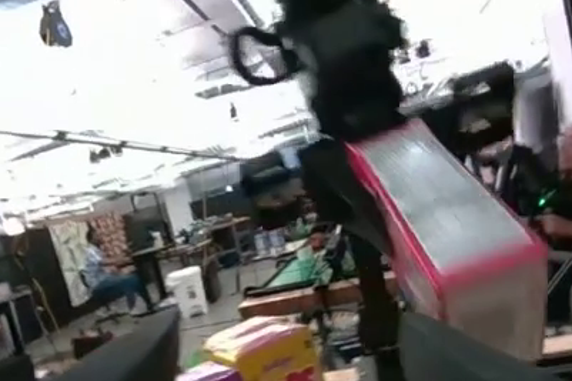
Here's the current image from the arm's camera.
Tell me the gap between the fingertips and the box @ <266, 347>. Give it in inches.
The box @ <266, 347> is 10 in away.
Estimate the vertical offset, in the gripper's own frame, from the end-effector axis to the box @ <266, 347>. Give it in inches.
It's 5 in down.
